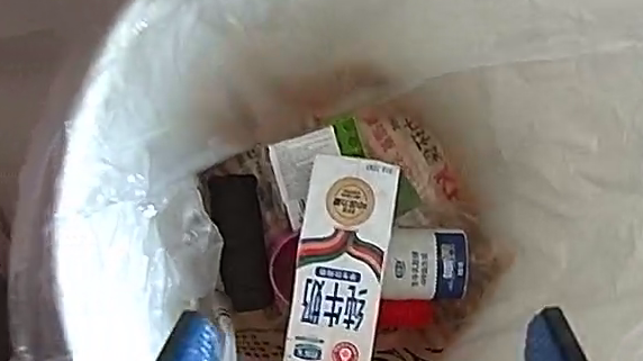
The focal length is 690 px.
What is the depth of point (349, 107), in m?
0.453
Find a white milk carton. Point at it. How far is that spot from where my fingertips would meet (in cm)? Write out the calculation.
Where the fingertips would meet: pixel (376, 337), depth: about 13.1 cm
White milk carton: pixel (347, 218), depth: about 38.0 cm
Forward = object depth - fingertip depth = 38.0 - 13.1 = 24.9 cm
Right of the fingertips: about -1.6 cm
Down from the fingertips: about -0.1 cm
Total distance = sqrt(forward^2 + right^2 + down^2) = sqrt(24.9^2 + (-1.6)^2 + (-0.1)^2) = 25.0 cm
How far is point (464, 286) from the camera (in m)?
0.425
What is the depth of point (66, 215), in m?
0.167
